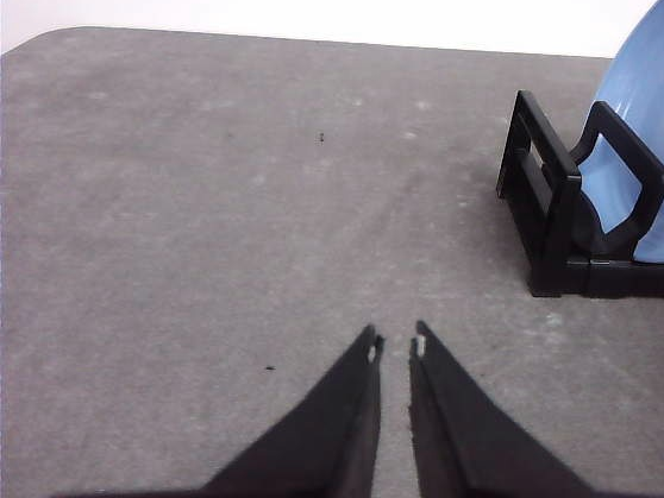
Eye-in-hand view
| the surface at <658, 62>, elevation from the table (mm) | 98 |
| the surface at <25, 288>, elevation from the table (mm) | 0 |
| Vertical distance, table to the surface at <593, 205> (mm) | 26 |
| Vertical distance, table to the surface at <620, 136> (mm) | 73 |
